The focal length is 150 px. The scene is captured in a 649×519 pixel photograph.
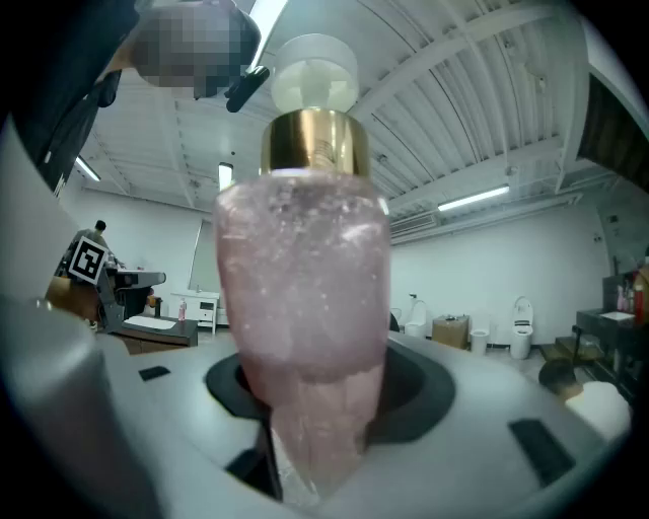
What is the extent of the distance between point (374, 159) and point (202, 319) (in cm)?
418.5

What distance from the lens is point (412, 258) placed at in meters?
3.72

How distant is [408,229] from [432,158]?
1.89m

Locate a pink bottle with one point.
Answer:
(303,285)

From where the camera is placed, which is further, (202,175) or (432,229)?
(432,229)

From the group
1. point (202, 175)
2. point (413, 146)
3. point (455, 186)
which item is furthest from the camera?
point (202, 175)

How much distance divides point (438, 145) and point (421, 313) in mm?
3249

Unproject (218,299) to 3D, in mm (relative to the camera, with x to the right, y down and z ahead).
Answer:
(-2598, 1025, 3115)

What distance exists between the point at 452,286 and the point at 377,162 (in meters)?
2.96

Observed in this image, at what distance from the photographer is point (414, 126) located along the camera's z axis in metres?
1.23

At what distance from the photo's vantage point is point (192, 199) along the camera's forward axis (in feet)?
8.95

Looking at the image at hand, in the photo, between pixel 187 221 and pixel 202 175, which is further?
pixel 187 221

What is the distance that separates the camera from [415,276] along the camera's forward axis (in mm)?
3580

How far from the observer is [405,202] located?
2.43m

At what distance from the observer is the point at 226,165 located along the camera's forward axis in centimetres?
155.9

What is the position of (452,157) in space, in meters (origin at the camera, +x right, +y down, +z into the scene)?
(1.666, -1.323, 1.488)

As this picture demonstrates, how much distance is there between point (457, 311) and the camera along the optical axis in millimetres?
2573

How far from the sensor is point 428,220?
2.82 meters
